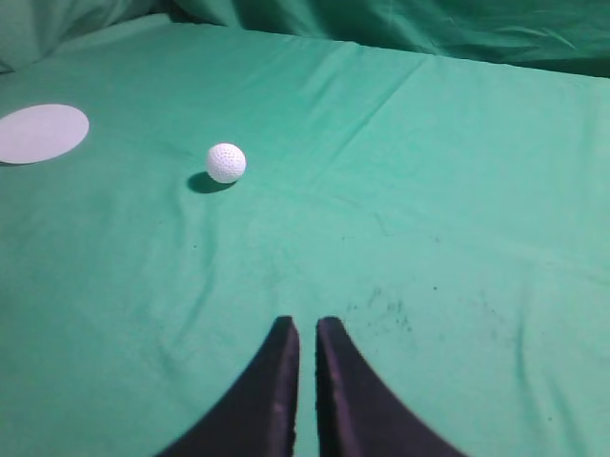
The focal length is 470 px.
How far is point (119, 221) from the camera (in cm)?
45.2
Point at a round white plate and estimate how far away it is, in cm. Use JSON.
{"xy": [36, 133], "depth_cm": 58.6}
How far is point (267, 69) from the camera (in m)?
0.697
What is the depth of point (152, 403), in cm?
30.5
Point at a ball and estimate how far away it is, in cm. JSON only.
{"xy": [225, 164], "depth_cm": 46.0}
